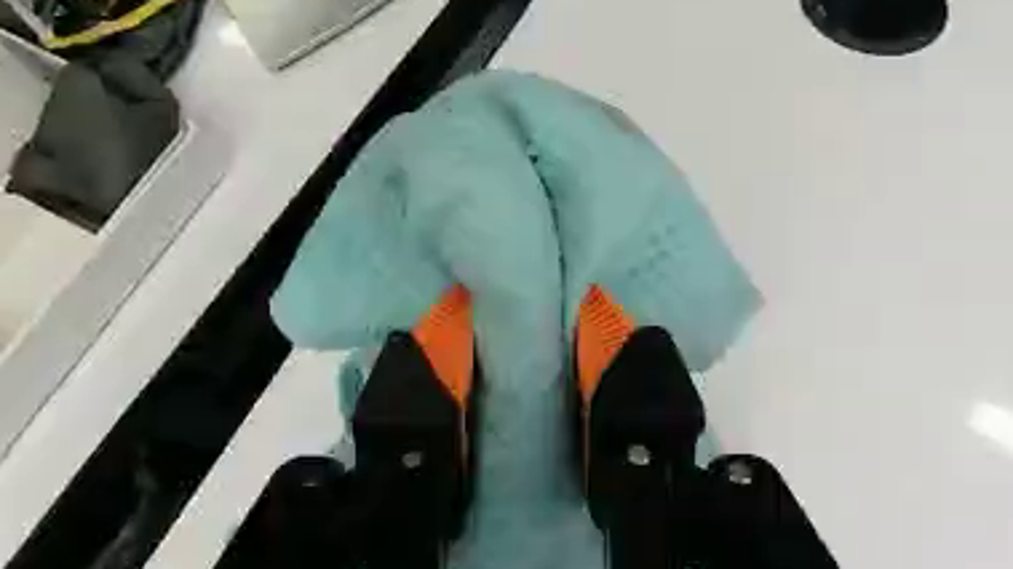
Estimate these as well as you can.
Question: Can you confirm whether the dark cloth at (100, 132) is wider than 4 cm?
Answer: Yes.

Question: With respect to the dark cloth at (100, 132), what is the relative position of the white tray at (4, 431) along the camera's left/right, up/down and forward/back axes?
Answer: Left: 3.2 cm, down: 14.9 cm, back: 2.5 cm.

